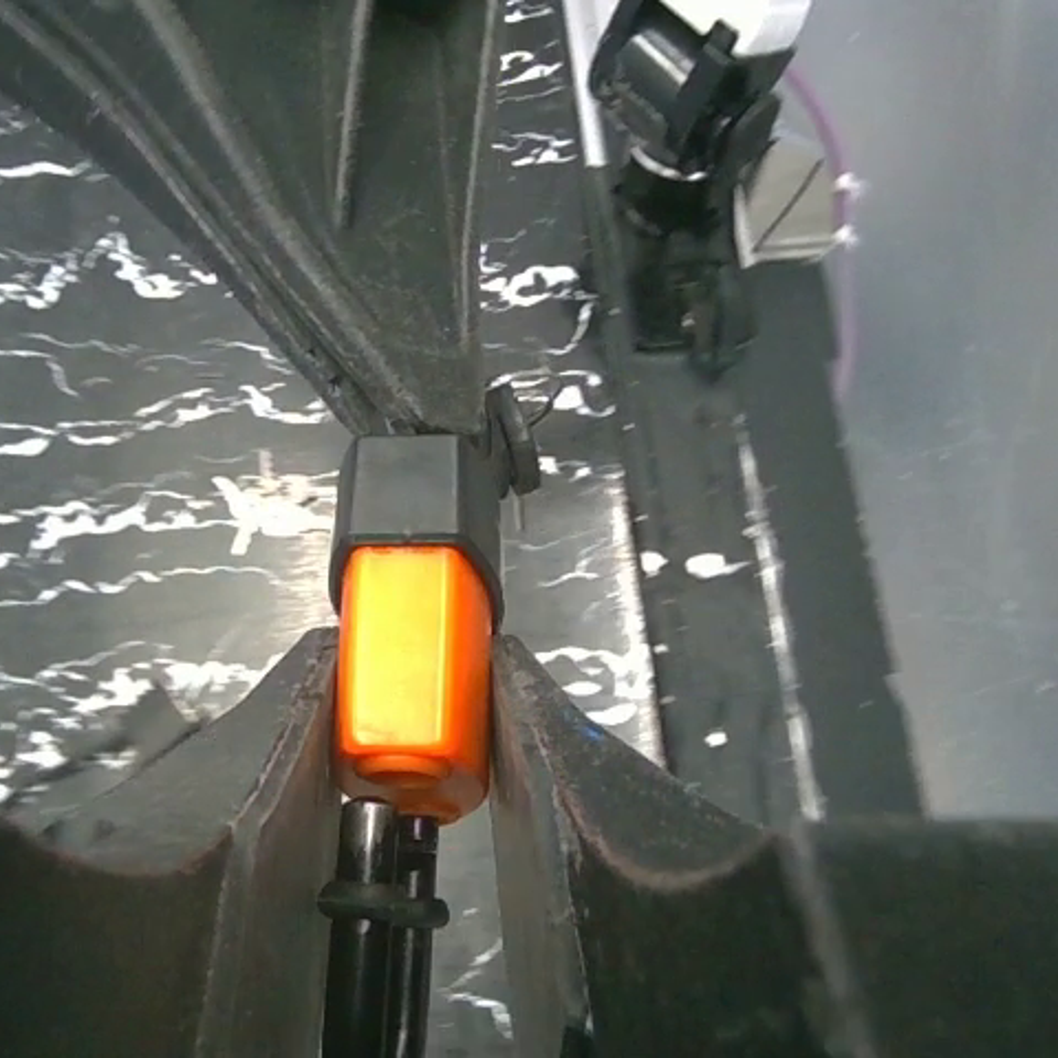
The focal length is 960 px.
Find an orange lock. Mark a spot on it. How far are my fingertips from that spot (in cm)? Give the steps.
Where the fingertips would meet: at (412, 652), depth ≈ 14.9 cm
Orange lock: at (415, 600), depth ≈ 11.3 cm
Ahead = object depth − fingertip depth = 11.3 − 14.9 = -3.6 cm
Right of the fingertips ≈ 0.1 cm
Down from the fingertips ≈ -1.0 cm
Straight-line distance = √(ahead² + right² + down²) = √((-3.6)² + 0.1² + (-1.0)²) = 3.7 cm
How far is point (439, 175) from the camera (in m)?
0.15
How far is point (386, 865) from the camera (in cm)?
10.9
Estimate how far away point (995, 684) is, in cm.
47.5
